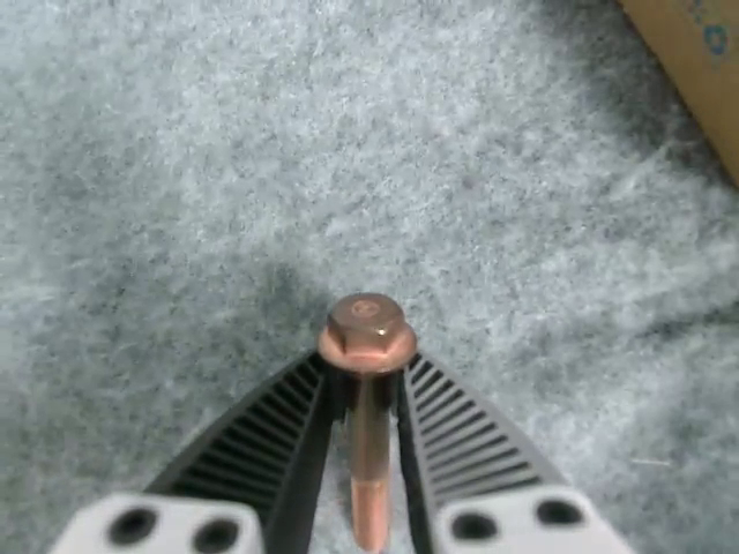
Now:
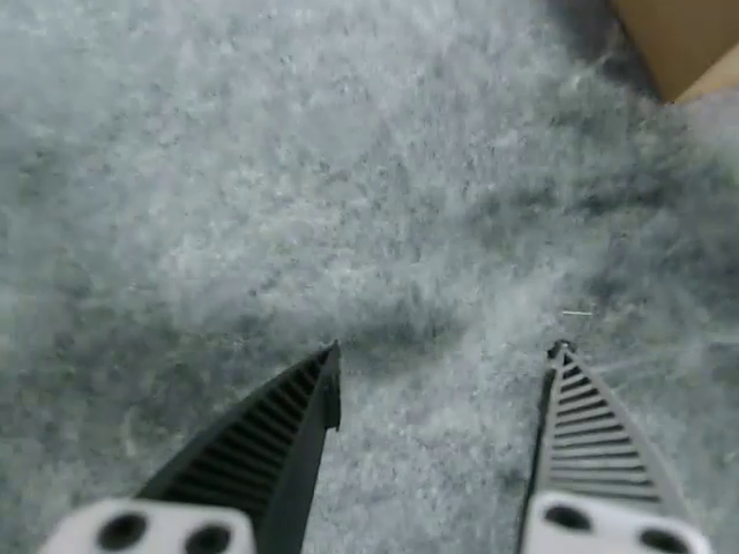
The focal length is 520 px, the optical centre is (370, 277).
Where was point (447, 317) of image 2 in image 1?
hidden
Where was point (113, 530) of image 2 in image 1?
on the gripper
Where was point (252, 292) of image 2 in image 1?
hidden
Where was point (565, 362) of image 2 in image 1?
on the gripper
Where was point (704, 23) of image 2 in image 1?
out of view
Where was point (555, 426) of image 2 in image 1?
on the gripper
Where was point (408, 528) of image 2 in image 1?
out of view
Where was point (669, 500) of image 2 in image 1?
on the gripper
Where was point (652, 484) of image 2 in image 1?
on the gripper
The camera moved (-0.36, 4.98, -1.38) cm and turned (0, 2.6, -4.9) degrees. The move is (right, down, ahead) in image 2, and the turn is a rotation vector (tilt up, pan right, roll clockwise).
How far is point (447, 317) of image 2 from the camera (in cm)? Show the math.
Same point in image 1: hidden, so can't triangulate
Depth by eye: about 17.1 cm
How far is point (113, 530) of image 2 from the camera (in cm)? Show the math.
Same point in image 1: it moves with the camera, so can't triangulate
Depth by eye: about 7.3 cm
